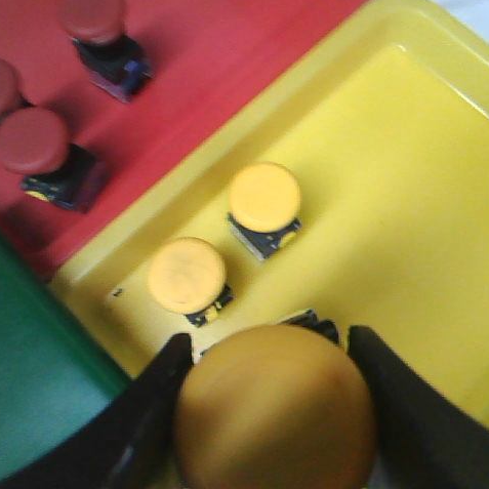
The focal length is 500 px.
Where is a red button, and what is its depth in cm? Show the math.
Pixel: (31, 139)
Edges: (31, 108), (31, 173)
Span in the image = 173 - 108 = 65 px
Physical span: about 3.6 cm
Depth = focal length * physical span / span in the image = 500 * 3.6 / 65 = 27.7 cm
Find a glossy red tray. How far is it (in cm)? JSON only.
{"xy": [215, 48], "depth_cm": 36.7}
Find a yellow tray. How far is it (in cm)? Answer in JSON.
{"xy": [446, 173], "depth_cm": 34.3}
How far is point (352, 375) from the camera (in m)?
0.090
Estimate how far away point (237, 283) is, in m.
0.320
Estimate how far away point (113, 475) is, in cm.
6.4
